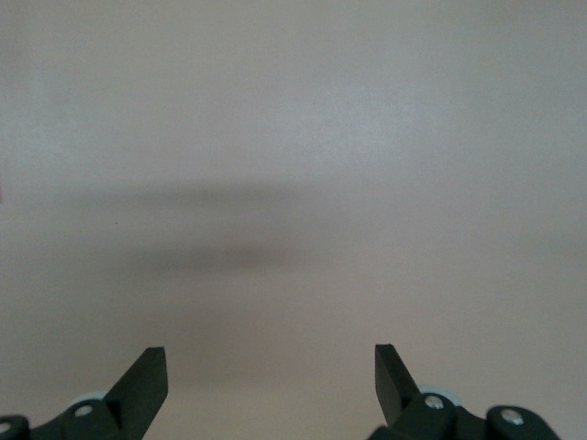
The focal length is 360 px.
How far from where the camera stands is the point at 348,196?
0.536 m

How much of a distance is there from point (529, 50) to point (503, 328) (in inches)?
16.70

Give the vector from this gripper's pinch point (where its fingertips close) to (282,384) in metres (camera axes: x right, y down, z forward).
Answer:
(-0.011, 0.214, 0.429)

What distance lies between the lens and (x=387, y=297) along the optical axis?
56.5 cm

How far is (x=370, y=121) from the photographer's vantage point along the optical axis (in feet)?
1.694

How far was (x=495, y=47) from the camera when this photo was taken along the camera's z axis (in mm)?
497

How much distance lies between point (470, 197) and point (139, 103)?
51.0cm

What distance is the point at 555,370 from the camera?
1.928 feet

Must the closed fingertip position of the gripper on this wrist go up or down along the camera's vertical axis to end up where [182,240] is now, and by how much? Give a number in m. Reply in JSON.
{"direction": "up", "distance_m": 0.030}

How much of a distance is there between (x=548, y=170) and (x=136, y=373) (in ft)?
1.998

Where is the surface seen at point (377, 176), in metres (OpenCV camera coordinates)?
(0.122, -0.067, 0.531)

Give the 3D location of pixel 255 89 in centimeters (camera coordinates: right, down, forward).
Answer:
(-5.8, -19.0, 50.8)

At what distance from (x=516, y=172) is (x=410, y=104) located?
193 mm

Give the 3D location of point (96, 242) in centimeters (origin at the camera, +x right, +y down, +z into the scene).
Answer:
(-31.0, 3.3, 54.9)

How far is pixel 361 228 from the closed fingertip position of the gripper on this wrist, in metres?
0.400

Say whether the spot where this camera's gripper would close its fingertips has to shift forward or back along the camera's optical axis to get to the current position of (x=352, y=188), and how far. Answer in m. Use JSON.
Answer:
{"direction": "forward", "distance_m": 0.370}

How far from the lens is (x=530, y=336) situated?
57.7cm

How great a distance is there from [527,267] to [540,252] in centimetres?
3.0

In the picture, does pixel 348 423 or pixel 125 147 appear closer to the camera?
pixel 125 147

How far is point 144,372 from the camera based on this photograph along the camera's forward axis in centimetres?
12.8

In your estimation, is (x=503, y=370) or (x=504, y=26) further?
(x=503, y=370)

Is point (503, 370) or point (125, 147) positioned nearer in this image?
point (125, 147)

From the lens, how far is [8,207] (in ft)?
1.766

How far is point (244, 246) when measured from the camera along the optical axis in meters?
0.550

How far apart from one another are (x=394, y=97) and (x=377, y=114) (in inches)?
1.33
